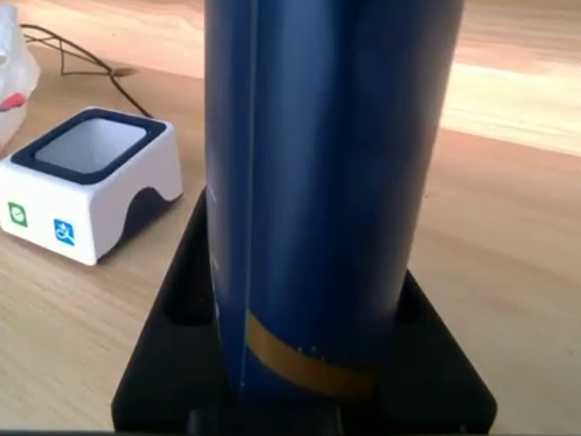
Which sits closer to the camera, the point at <485, 176> or the point at <85, 269>, in this frame?

the point at <85, 269>

Does the point at <260, 390> appear deeper in the image than the point at <565, 267>?

no

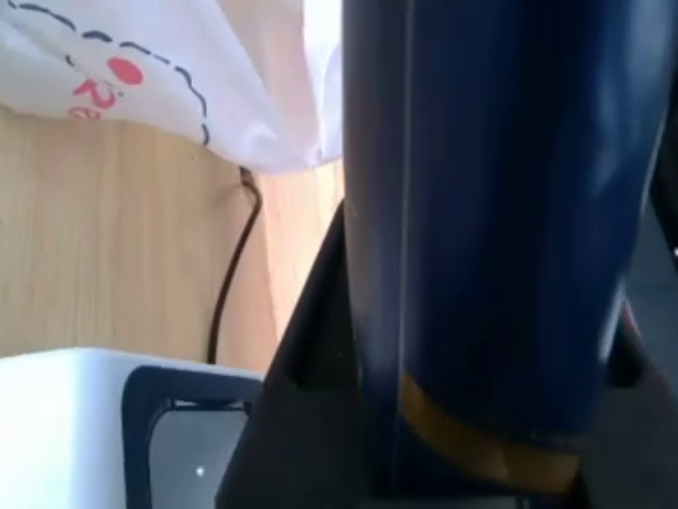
Which sits closer to the camera, the point at <14, 508> or the point at <198, 258>, in this frame?

the point at <14, 508>

Does the point at <0, 246> appear deeper in the image than the point at <322, 44>?

no

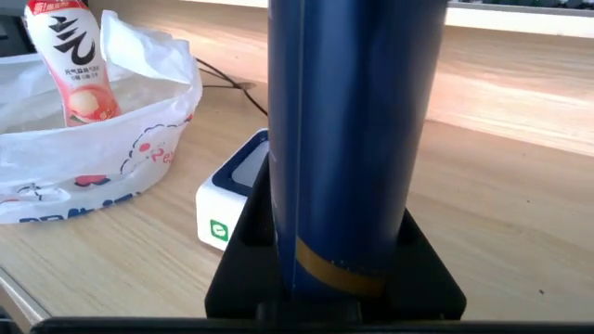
Which sits closer to the camera, the point at <65, 94> or the point at <34, 167>, in this frame?

the point at <34, 167>

Does the point at <192, 100> appear deeper in the image than the point at <144, 242>?

yes

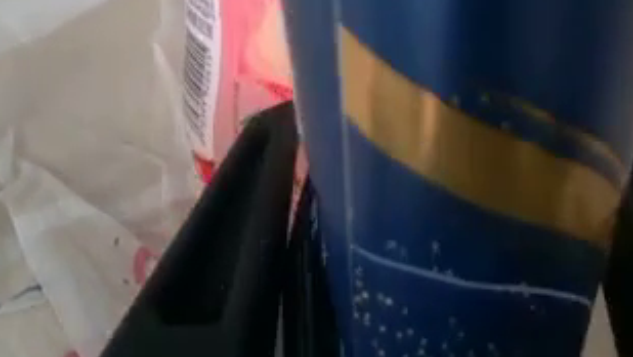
Which sits closer to the camera, the point at <13, 239> or the point at <230, 25>, in this frame?

the point at <230, 25>

Does the point at <48, 7> appear deeper in the image than the point at <189, 257>?

yes

